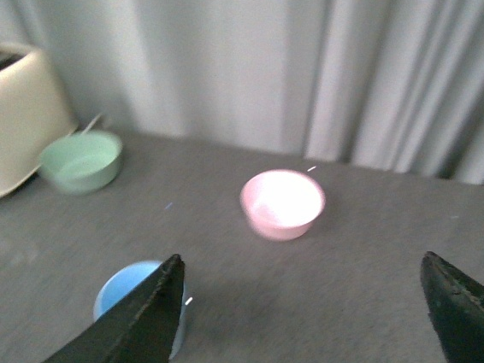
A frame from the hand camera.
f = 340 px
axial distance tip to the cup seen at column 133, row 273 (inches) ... 6.8
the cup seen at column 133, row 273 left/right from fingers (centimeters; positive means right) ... -14.9
